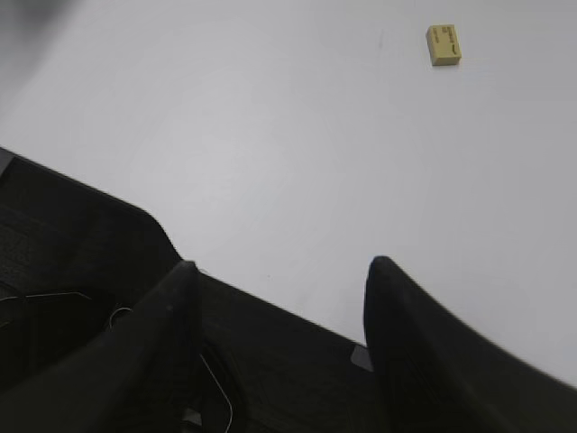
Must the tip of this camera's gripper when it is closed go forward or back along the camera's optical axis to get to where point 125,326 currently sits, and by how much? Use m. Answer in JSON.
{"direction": "back", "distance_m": 0.036}

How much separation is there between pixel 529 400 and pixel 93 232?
3.605 ft

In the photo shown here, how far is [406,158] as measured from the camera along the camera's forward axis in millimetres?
341

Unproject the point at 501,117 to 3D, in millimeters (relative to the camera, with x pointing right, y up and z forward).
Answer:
(167, 65, 353)

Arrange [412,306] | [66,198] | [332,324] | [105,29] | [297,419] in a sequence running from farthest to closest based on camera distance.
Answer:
[66,198] > [297,419] > [105,29] > [332,324] > [412,306]

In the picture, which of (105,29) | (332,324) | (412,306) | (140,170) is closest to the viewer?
(412,306)

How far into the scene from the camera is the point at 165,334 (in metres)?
0.087

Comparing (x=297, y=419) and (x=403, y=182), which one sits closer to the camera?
(x=403, y=182)

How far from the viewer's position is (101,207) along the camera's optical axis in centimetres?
105.8

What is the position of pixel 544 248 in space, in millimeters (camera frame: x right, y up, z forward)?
(183, -35, 322)

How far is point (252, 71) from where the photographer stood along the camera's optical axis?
36.1cm

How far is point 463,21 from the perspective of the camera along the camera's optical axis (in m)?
0.381

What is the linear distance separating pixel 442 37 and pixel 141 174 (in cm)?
26.3

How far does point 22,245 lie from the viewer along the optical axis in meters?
1.032

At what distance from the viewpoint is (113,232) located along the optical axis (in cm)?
104.1

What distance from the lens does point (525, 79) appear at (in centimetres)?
36.4

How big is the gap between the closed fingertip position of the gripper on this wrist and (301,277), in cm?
19.3

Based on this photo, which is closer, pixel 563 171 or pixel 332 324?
pixel 332 324

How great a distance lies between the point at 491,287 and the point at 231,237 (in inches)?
7.37

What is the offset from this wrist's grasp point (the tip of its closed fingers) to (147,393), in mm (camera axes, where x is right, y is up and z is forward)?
(-23, -8, -45)

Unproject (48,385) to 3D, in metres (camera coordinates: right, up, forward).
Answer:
(-0.036, -0.028, 0.067)

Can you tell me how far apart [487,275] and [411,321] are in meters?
0.258

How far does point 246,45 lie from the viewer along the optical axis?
369 millimetres

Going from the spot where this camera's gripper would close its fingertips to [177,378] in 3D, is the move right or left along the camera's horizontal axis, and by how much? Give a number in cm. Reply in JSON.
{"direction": "left", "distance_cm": 2.3}

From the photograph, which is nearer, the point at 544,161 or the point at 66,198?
the point at 544,161

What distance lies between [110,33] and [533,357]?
401mm

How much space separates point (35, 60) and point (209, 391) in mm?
712
